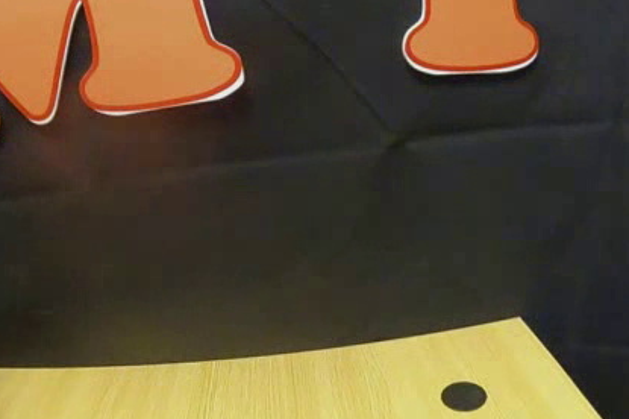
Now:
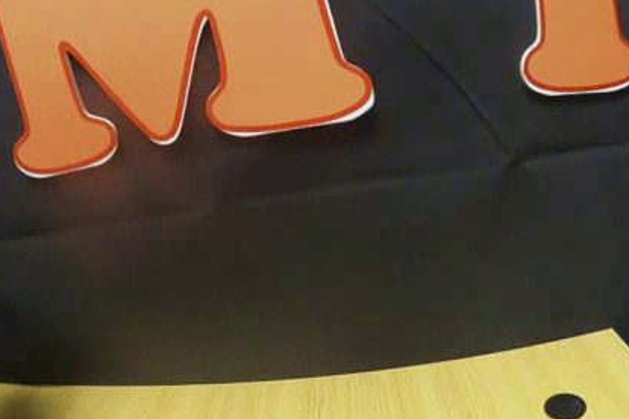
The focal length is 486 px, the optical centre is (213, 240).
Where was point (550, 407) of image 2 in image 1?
[448, 396]
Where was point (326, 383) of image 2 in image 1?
[222, 367]
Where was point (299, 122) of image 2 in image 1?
[168, 101]
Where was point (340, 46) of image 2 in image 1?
[210, 26]
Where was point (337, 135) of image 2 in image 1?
[212, 115]
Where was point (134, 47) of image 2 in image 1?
[13, 31]
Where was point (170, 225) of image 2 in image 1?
[50, 205]
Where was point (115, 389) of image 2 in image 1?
[18, 371]
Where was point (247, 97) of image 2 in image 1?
[118, 78]
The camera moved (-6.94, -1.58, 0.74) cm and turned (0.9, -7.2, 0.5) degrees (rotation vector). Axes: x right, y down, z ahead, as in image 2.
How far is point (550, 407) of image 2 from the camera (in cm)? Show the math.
Same point in image 1: (448, 396)
Lens distortion: too large to triangulate
Depth ≈ 48.1 cm
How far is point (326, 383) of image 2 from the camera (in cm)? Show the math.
Same point in image 1: (222, 367)
Lens distortion: too large to triangulate
Depth ≈ 65.0 cm
